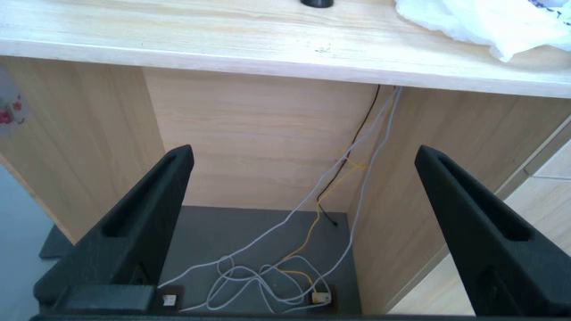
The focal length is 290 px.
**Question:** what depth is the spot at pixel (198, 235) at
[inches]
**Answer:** 46.5 inches.

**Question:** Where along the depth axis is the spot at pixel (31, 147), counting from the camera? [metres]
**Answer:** 0.484 metres.

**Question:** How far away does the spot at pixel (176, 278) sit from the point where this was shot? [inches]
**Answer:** 42.2 inches.

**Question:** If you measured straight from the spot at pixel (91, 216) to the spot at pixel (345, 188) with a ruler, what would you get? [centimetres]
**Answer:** 84.2 centimetres.

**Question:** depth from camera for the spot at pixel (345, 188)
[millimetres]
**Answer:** 1175 millimetres.

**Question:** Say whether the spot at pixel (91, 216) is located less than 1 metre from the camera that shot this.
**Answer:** Yes.

